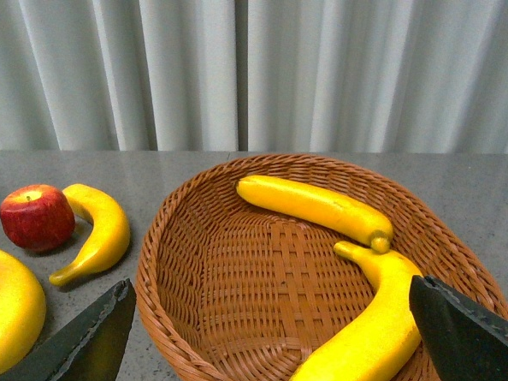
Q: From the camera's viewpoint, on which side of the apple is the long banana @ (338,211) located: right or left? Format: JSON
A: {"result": "right"}
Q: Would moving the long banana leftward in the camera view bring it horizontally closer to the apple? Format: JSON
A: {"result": "yes"}
